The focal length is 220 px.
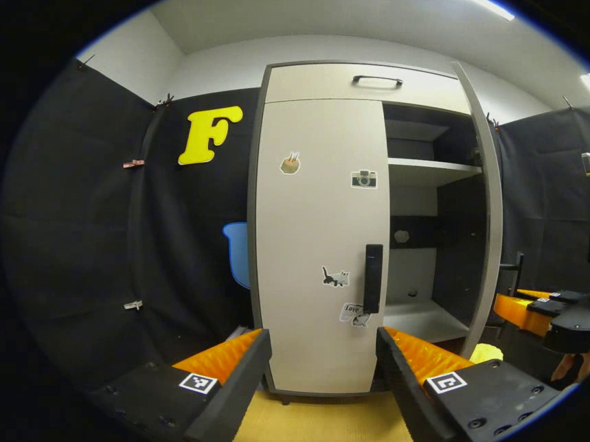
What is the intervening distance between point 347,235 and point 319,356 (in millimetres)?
320

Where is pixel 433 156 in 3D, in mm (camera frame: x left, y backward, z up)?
(-483, -656, 275)

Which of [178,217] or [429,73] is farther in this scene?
[178,217]

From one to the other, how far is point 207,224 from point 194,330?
568 millimetres

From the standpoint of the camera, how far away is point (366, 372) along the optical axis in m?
0.398

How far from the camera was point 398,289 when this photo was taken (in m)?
0.698

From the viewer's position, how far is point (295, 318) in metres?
0.416

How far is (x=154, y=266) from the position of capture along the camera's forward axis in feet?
2.755

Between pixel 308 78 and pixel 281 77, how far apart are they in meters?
0.066

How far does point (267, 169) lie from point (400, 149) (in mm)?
515

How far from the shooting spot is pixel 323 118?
406 mm

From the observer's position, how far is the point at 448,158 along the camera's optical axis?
518mm

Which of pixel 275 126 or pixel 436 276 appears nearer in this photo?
pixel 275 126

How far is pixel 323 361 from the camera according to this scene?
411 mm

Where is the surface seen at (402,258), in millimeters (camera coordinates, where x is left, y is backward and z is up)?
(-367, -692, -146)

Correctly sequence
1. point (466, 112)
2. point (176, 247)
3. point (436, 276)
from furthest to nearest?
point (176, 247), point (436, 276), point (466, 112)

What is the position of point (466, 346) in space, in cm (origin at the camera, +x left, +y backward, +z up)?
(-37.0, -30.6, -32.2)

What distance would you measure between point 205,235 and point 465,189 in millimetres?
911

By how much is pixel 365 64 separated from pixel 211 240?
0.856 m

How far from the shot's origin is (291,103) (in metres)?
0.417

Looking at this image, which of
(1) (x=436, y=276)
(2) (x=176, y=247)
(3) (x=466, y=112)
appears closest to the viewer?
(3) (x=466, y=112)

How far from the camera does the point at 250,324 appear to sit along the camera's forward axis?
0.858 m

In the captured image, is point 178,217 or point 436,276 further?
point 178,217
